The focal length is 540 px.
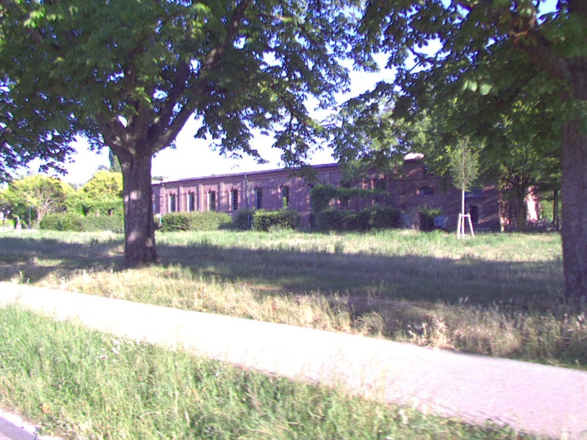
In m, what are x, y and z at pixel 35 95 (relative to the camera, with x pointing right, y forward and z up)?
(-7.21, 15.19, 3.38)

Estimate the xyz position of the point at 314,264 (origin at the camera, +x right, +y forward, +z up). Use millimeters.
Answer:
(493, 12536, -997)

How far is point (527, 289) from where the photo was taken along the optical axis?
7.22 meters

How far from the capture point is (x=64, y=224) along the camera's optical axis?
64929 millimetres

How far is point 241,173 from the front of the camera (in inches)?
2587

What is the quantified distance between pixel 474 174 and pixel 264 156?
1471cm

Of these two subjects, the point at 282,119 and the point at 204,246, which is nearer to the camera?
the point at 282,119

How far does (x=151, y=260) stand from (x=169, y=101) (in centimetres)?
400

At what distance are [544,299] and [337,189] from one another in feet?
119

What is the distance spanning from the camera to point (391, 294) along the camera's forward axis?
7573mm

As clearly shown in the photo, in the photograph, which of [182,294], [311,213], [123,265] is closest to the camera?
[182,294]

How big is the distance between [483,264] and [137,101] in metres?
8.85

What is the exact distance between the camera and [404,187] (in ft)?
168

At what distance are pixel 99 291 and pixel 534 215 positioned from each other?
50.4 metres

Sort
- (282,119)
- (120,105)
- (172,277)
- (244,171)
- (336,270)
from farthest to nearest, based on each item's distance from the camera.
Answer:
(244,171) → (282,119) → (120,105) → (336,270) → (172,277)

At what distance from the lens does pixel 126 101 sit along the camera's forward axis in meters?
11.9

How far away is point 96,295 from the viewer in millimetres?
9557

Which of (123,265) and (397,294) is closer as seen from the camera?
(397,294)

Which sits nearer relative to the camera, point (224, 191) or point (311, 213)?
point (311, 213)

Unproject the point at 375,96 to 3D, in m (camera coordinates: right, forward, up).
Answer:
(1.65, 10.80, 2.40)

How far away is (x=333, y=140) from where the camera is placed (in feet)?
49.7

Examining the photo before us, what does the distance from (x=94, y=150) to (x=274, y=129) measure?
33.8 ft

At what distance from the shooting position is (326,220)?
128 feet
